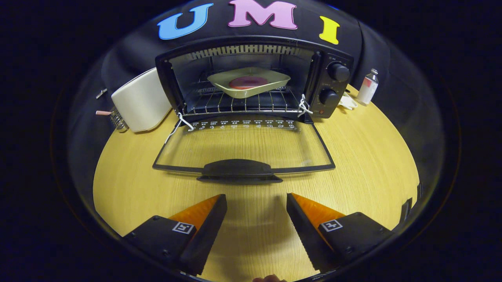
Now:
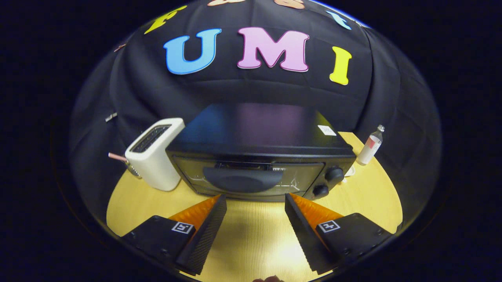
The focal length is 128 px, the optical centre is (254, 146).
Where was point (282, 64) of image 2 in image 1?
[272, 23]
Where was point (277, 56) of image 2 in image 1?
[266, 17]
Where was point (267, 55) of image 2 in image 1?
[257, 17]
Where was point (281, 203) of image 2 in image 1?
[290, 143]
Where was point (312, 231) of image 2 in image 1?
on the gripper
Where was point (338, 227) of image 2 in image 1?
on the gripper
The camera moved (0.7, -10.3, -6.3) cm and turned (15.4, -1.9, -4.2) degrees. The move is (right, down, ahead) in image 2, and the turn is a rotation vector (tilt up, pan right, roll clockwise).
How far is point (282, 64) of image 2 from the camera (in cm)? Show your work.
Match in image 1: (272, 23)
Lens distortion: too large to triangulate
Depth by eye ≈ 54.1 cm
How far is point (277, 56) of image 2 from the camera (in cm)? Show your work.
Match in image 1: (266, 17)
Lens distortion: too large to triangulate
Depth by eye ≈ 51.1 cm
